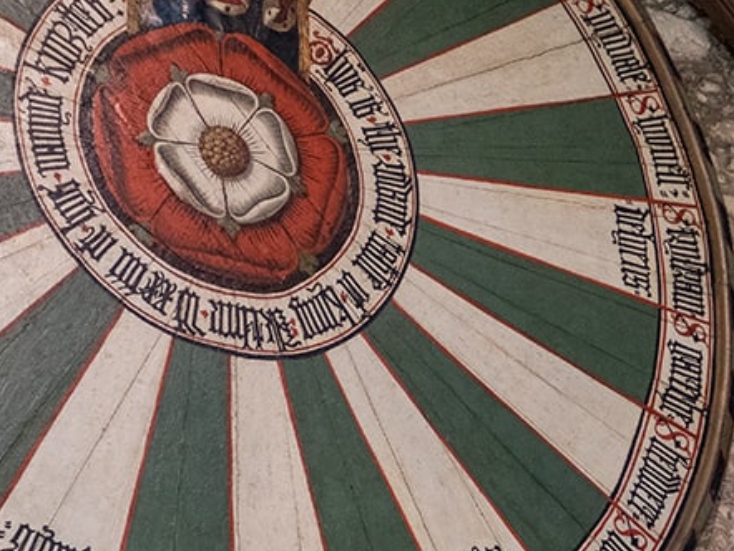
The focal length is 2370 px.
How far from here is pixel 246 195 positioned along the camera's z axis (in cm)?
560

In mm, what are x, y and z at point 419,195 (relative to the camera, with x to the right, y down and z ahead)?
(129, -199, 5874)

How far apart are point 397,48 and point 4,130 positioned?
1.20 meters

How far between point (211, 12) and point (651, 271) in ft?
4.30

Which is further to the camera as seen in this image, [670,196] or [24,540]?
[670,196]

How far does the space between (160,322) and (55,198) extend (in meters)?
0.36

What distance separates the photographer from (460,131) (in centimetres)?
600

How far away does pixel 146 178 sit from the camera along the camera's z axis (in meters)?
5.47

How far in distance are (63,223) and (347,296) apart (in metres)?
0.75

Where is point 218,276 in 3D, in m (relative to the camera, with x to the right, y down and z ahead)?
(-0.34, 0.00, 5.46)

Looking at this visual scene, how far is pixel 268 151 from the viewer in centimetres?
570

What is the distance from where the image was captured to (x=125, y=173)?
5.43 m

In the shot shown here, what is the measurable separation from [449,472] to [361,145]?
86 cm

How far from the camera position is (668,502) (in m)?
5.81

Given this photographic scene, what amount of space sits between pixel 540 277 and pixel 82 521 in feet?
4.92

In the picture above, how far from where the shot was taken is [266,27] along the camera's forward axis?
584 centimetres

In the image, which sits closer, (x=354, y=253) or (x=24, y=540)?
(x=24, y=540)

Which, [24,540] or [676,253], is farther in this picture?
[676,253]

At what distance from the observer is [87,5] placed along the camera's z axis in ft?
18.2

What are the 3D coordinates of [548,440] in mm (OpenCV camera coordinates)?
(431, 392, 5719)

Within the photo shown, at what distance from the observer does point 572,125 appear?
20.3 ft
